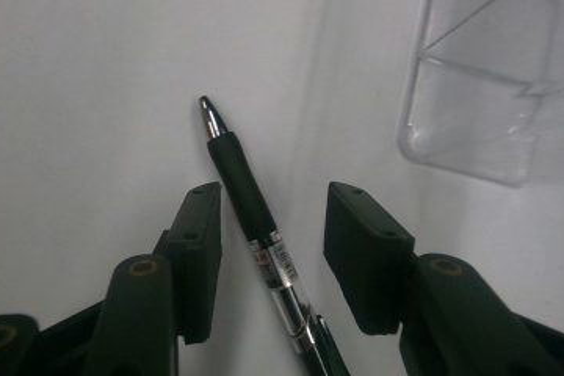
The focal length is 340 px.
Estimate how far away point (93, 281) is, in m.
0.122
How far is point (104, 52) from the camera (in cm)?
12.6
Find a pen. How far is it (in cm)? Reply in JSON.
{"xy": [306, 325], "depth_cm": 12.0}
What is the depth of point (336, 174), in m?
0.133
